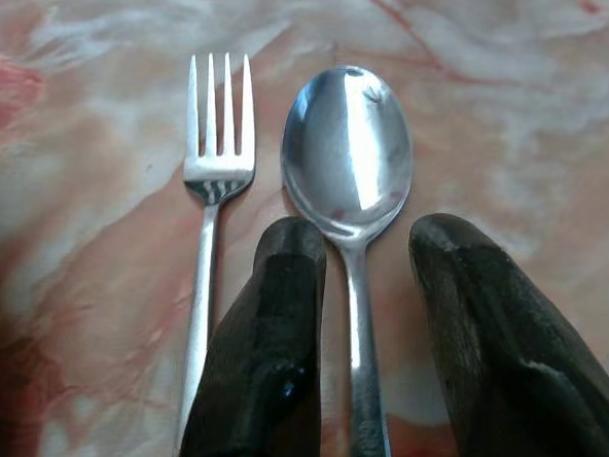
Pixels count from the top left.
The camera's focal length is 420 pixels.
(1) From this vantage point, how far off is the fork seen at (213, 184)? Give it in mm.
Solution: 131 mm from the camera.
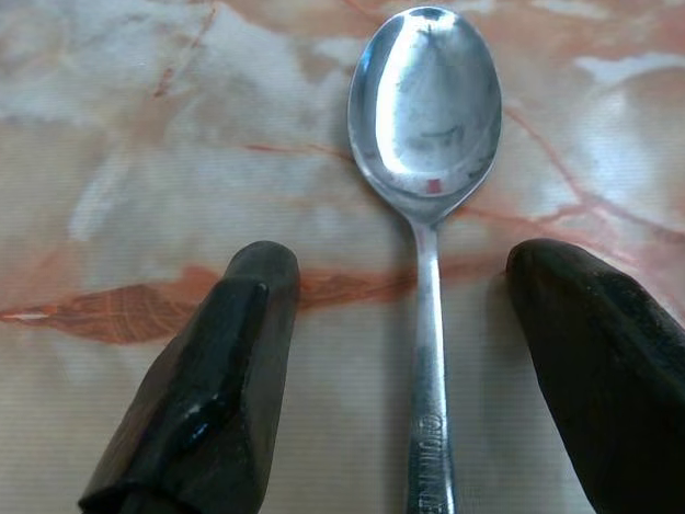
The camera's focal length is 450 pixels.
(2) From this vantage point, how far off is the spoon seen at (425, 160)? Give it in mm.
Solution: 118 mm from the camera.
